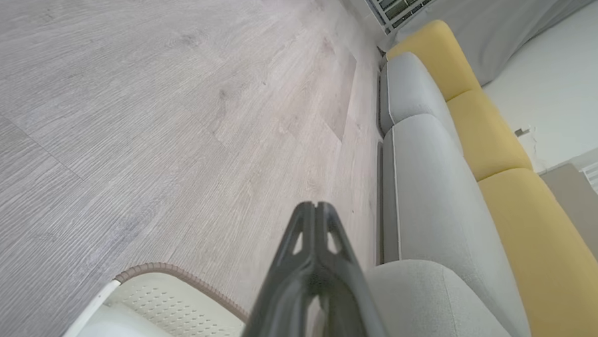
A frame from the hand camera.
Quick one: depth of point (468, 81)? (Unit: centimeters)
280 centimeters
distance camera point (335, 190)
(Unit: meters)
1.19 meters
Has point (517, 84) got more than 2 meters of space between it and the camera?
Yes
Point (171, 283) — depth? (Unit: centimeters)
42 centimeters
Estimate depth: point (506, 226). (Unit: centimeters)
159 centimeters
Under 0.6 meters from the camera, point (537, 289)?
No
